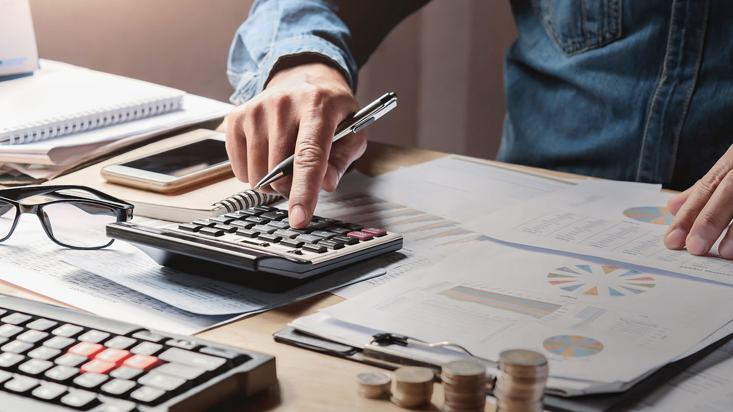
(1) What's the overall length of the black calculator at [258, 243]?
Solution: Roughly 18.3 cm.
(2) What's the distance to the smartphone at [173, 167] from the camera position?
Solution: Estimated at 86.2 cm.
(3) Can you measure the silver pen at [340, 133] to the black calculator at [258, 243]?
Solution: My estimate is 16.4 cm.
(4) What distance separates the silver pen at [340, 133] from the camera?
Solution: I'd estimate 81.9 cm.
